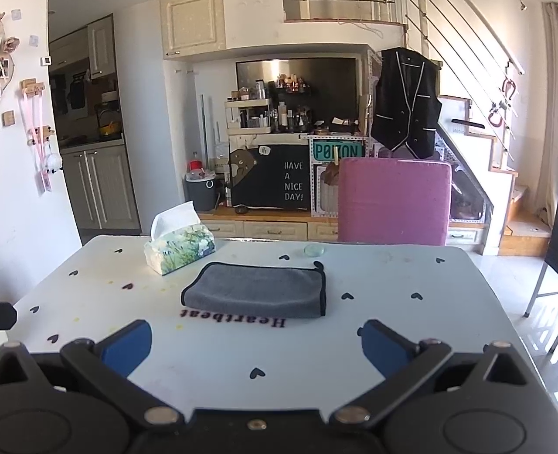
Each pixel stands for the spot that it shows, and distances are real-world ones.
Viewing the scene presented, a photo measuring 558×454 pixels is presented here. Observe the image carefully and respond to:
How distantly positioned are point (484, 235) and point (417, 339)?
2.154 meters

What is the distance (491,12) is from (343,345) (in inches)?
116.53

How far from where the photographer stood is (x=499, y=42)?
5.215 feet

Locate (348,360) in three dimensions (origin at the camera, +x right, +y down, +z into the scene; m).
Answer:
(0.120, 0.224, 0.508)

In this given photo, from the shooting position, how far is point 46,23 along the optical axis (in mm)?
990

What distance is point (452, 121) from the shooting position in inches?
74.21

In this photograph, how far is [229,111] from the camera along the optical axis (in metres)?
2.322

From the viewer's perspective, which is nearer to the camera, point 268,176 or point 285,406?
point 285,406

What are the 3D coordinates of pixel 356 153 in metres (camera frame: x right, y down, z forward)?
(0.529, -0.495, 2.122)

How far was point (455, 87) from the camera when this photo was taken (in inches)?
71.19

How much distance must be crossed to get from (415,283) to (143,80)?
2.266m

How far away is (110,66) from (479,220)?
3104mm

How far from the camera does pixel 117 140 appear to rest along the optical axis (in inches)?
91.61

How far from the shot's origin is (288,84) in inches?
82.28

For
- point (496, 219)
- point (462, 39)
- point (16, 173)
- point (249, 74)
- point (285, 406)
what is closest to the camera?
point (285, 406)

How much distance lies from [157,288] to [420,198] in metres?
1.731

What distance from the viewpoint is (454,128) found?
1.910 metres

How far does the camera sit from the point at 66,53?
210.1 cm

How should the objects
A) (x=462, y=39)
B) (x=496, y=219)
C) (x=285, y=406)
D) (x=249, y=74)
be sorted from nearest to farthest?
(x=285, y=406)
(x=462, y=39)
(x=496, y=219)
(x=249, y=74)

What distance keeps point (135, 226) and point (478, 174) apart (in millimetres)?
2798

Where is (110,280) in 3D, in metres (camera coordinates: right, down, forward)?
(-0.436, 0.135, 0.757)

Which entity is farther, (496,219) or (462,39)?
(496,219)

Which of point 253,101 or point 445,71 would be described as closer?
point 445,71
